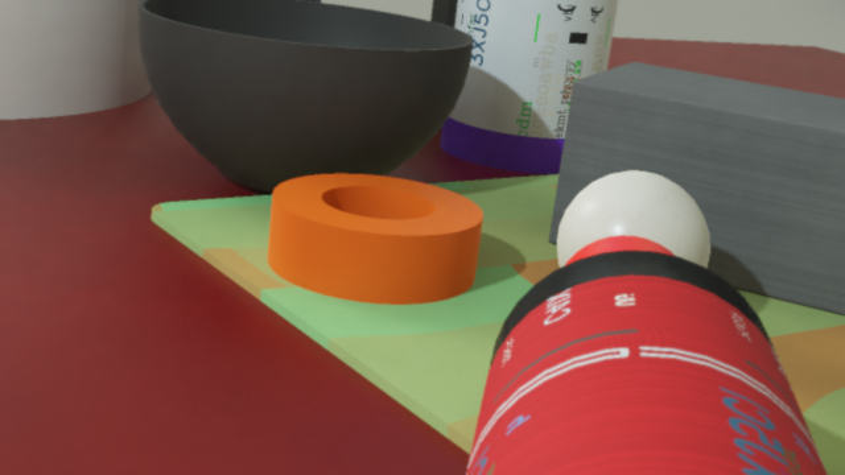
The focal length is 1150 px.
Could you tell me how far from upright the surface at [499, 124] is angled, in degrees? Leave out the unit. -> 0
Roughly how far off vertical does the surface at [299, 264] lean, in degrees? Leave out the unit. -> 0
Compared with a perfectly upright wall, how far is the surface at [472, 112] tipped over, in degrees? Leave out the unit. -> 0
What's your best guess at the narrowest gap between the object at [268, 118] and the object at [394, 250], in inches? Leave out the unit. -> 0.6
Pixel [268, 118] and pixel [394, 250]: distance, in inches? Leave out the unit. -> 3.1
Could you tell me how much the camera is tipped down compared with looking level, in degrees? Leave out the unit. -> 17
